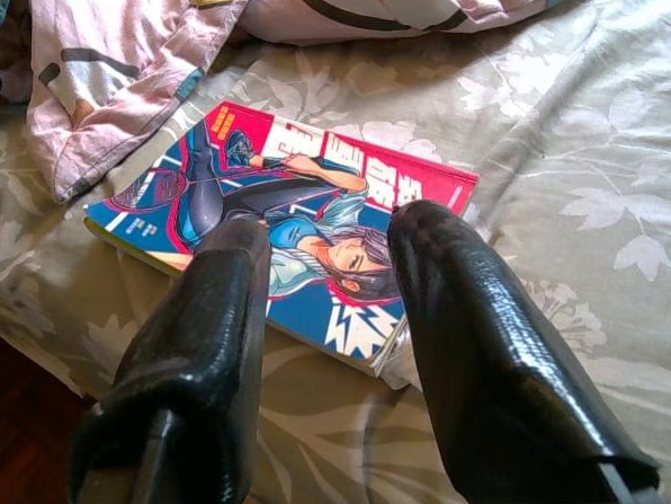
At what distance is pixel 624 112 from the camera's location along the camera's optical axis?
327mm

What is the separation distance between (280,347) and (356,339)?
4.9 centimetres

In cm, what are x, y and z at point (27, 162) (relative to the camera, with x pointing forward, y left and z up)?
(35.6, 24.7, 7.1)

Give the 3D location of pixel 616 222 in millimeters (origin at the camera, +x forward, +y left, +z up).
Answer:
(271, -168, 17)

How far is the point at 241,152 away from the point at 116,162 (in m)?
0.10

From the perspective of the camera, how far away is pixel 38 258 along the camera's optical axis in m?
0.32

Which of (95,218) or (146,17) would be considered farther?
(146,17)

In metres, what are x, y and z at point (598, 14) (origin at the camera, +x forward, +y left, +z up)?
(0.404, -0.233, 0.211)

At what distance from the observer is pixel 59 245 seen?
31.3 cm

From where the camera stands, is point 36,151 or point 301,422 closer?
point 301,422

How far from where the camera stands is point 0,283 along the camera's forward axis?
0.33 metres

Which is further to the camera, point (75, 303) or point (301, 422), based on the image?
point (75, 303)

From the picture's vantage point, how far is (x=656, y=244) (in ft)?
0.85

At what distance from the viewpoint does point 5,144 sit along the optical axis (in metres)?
0.37

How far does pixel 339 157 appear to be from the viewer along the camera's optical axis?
12.12 inches

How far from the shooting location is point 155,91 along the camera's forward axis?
35.3cm

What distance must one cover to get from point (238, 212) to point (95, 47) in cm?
20.5

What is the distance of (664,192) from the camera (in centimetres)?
28.1

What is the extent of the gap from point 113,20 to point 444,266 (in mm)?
416

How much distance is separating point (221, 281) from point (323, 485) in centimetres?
20.1

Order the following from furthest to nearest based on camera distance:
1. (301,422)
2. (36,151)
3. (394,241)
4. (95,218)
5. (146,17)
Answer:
(146,17)
(36,151)
(95,218)
(301,422)
(394,241)

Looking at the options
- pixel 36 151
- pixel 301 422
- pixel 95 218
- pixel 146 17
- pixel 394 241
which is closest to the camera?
pixel 394 241

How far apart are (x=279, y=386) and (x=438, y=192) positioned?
149mm
